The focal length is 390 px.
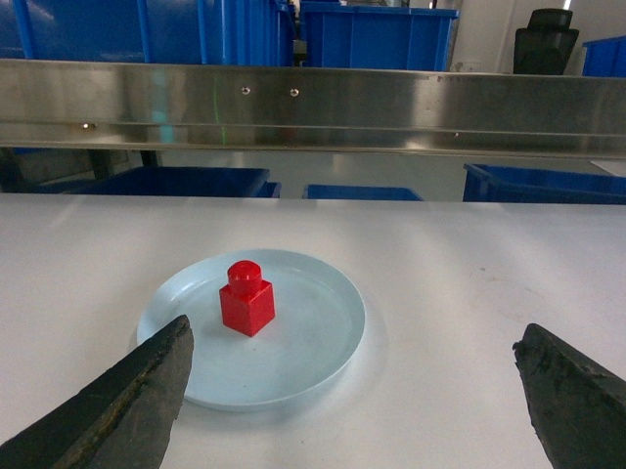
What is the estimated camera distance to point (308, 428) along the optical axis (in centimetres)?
26.1

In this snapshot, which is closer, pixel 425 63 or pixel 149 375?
pixel 149 375

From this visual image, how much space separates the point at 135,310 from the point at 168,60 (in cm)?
28.7

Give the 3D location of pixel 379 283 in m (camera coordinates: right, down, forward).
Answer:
(0.059, 0.042, 0.399)

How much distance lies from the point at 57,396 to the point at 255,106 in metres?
0.35

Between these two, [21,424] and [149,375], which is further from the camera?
[21,424]

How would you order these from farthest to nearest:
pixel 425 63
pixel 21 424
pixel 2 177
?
pixel 425 63, pixel 2 177, pixel 21 424

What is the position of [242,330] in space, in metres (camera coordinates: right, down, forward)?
(-0.066, 0.073, 0.327)

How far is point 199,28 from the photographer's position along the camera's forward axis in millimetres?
433

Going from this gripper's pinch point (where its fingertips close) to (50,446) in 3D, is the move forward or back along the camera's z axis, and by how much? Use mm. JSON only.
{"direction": "back", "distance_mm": 41}

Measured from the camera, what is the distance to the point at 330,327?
33.9 centimetres

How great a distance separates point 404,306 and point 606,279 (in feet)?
0.79

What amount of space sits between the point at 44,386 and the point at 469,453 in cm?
30.3

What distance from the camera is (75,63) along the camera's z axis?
0.43 meters

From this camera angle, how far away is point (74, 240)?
0.46m

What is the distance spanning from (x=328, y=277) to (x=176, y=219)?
235 millimetres

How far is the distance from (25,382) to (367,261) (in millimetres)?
319

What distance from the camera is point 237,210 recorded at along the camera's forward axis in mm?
533

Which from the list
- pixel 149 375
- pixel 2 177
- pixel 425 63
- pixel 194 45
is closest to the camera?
pixel 149 375

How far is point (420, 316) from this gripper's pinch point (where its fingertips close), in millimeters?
276

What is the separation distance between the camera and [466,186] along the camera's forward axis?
40.48 inches

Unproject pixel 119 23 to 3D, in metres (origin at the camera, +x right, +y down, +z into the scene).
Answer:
(-0.223, -0.244, 0.430)

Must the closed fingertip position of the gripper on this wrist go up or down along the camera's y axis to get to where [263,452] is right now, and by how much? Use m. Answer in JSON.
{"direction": "down", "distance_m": 0.111}

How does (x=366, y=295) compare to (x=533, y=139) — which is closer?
(x=366, y=295)

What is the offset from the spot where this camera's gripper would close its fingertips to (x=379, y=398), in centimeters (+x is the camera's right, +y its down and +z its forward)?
(3.3, 9.0, 18.3)

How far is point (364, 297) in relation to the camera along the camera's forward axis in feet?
1.24

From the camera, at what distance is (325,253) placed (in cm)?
44.3
